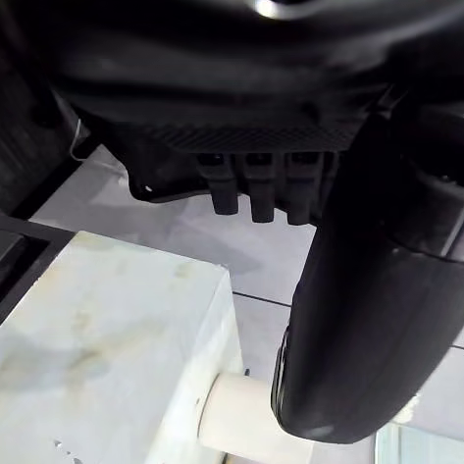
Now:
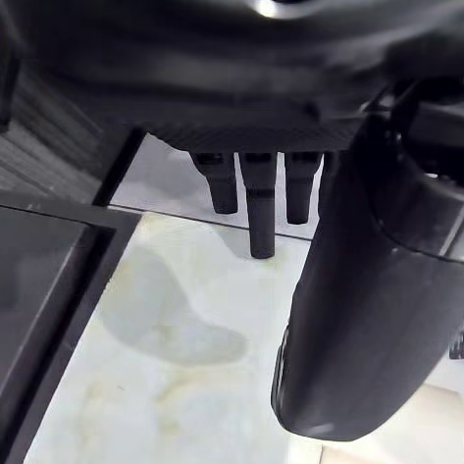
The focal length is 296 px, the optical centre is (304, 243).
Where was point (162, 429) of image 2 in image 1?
[70, 390]
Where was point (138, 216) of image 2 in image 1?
[73, 233]
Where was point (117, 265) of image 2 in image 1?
[46, 269]
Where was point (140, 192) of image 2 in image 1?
hidden
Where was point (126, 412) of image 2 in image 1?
[38, 379]
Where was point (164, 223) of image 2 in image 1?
[96, 240]
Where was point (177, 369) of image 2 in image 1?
[90, 346]
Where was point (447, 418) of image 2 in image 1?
hidden
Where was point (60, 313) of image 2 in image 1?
out of view
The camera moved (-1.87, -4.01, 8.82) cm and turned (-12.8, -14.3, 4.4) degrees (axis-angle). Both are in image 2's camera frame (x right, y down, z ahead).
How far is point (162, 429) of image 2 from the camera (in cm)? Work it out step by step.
In image 1: (70, 390)
Lens distortion: small
Without the rotation = (70, 390) rotated by (12.8, 14.3, -4.4) degrees = (191, 312)
Disparity in y = 312 - 429 = -117 px
Pixels from centre = 312 - 243 = 69 px
Depth = (focal length × move down - pixels from centre × move ahead) / disparity = (296 × (-4.01) - 69 × 8.82) / (-117) = (-1186.96 - 608.58) / (-117) = -1795.54 / (-117) = 15.3 cm
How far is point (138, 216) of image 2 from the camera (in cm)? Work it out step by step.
In image 1: (73, 233)
Lens distortion: small
Without the rotation = (73, 233) rotated by (12.8, 14.3, -4.4) degrees = (168, 185)
Disparity in y = 185 - 216 = -31 px
Pixels from centre = 185 - 243 = -58 px
Depth = (focal length × move down - pixels from centre × move ahead) / disparity = (296 × (-4.01) - (-58) × 8.82) / (-31) = (-1186.96 - (-511.56)) / (-31) = -675.4 / (-31) = 21.8 cm
